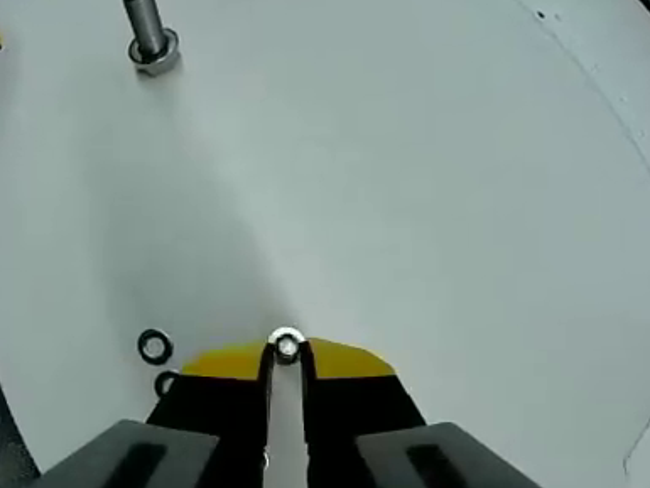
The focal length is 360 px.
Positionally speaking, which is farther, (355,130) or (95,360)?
(355,130)

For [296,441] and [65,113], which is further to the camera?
[65,113]

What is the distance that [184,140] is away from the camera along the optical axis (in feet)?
0.65

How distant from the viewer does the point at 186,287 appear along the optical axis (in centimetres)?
17.8

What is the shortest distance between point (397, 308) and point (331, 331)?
39 millimetres

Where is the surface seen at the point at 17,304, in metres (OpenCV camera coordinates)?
(-0.184, 0.048, 0.156)

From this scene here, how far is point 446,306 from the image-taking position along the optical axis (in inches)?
7.77

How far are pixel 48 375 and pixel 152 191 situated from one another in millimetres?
133

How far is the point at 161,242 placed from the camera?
0.596ft

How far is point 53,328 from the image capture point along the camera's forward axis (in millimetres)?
158

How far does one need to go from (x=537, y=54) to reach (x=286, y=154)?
0.927 feet

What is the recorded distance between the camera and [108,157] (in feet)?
0.62

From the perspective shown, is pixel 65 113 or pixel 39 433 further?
pixel 65 113

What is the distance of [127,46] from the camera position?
0.690 ft

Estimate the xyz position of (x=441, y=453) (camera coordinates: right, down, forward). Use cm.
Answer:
(2.3, 4.0, 5.6)

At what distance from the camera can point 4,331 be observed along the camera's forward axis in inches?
5.91

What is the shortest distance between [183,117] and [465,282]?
0.666 ft

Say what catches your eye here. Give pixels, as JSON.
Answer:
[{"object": "washer", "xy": [287, 345]}]
